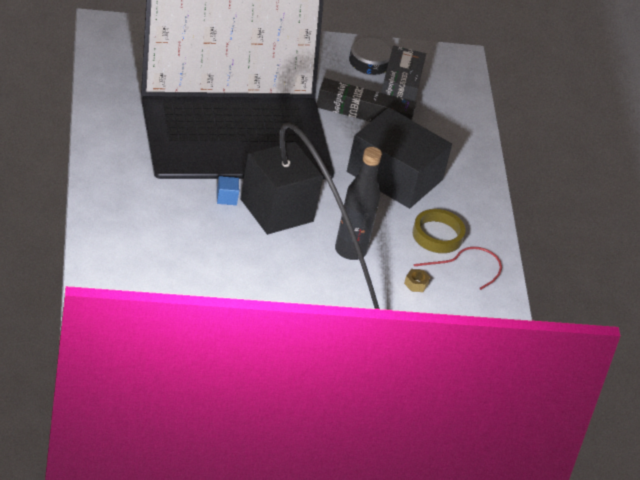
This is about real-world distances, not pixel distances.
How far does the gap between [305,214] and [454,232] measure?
0.285m

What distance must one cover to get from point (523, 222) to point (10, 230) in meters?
1.206

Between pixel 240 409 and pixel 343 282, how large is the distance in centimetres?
50.6

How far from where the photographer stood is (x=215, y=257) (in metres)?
3.812

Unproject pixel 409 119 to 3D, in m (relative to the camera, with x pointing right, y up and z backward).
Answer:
(0.168, 0.227, -4.036)

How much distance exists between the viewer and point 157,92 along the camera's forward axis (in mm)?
4094

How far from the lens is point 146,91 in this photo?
408.9 cm

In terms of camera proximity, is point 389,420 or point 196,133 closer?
point 389,420

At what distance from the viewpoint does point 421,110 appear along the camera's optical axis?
4.211 m

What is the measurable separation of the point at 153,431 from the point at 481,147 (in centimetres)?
106.5

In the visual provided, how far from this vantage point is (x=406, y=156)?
3.955 meters

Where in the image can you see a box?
(402, 156)

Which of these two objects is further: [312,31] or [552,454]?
[312,31]

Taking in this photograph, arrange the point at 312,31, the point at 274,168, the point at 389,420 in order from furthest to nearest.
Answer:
the point at 312,31 → the point at 274,168 → the point at 389,420

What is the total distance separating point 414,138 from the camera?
399.7 centimetres

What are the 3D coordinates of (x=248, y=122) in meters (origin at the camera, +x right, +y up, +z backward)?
(-0.136, 0.224, -4.081)

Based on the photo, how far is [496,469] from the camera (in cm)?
351.1

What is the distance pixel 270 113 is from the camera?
411.1 centimetres
